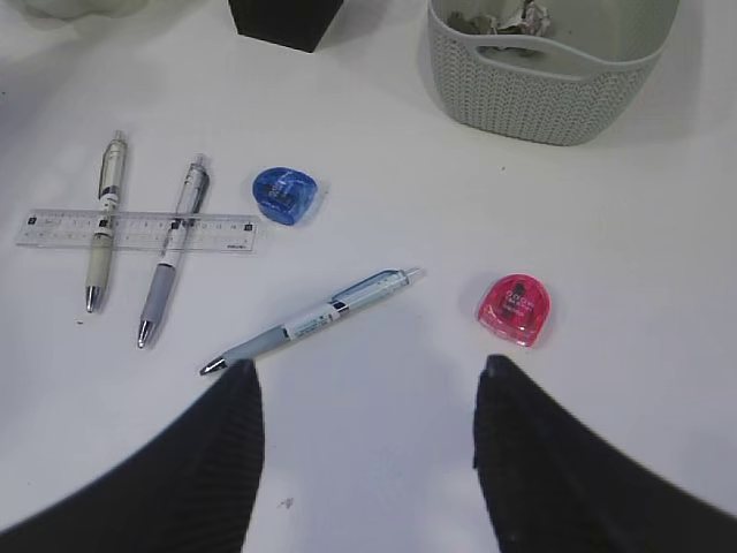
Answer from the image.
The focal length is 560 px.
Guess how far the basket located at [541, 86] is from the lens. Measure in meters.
0.354 m
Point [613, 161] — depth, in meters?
0.405 m
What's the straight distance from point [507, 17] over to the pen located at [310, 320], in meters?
0.311 m
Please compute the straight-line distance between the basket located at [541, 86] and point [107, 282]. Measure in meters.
0.308 m
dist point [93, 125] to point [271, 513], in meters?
0.323 m
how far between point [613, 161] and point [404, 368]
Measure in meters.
0.213 m
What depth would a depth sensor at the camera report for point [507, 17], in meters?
0.476 m
